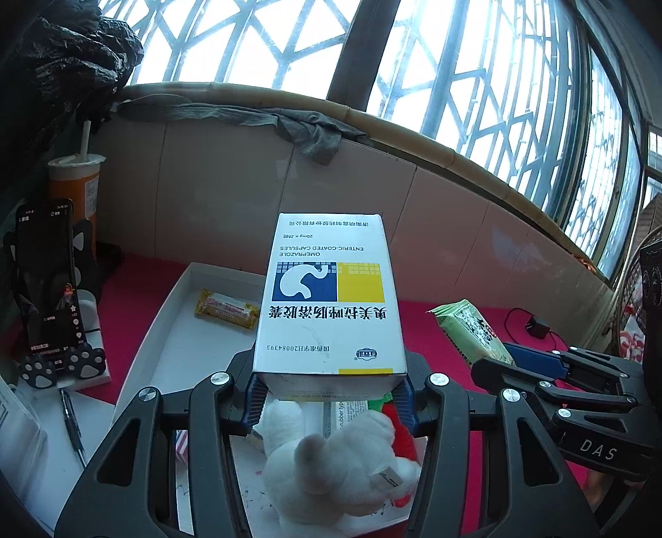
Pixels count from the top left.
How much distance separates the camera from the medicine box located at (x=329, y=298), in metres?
0.091 m
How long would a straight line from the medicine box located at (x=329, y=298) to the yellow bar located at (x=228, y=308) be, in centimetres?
23.3 cm
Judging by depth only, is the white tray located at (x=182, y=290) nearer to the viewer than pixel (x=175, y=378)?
no
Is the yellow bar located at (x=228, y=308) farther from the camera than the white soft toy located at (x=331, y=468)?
yes
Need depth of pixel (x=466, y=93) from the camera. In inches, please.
20.6 in
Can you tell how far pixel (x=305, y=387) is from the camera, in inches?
3.3 in
